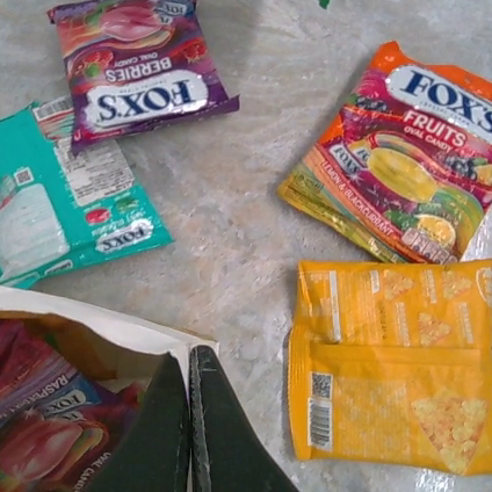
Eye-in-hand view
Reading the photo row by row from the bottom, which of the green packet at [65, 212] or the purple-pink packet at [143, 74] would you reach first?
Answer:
the green packet
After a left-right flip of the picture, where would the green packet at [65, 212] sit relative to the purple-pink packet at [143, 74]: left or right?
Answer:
right
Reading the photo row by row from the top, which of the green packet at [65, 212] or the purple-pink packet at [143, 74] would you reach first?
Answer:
the purple-pink packet
